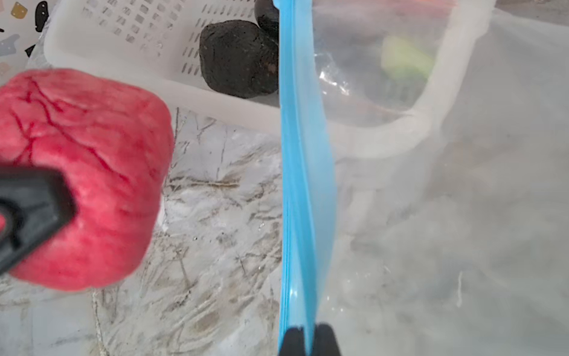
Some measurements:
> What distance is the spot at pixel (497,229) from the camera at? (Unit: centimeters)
The spot at pixel (497,229) sits about 23.3 centimeters away.
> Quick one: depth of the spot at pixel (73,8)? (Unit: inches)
The spot at pixel (73,8) sits about 13.6 inches away.
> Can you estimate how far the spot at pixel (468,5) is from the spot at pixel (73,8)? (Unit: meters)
~0.325 meters
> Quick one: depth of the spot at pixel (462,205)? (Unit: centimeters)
24.6 centimeters, roughly.
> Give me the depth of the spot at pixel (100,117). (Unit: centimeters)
Roughly 12.7 centimeters.
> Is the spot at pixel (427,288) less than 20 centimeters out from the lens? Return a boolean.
False
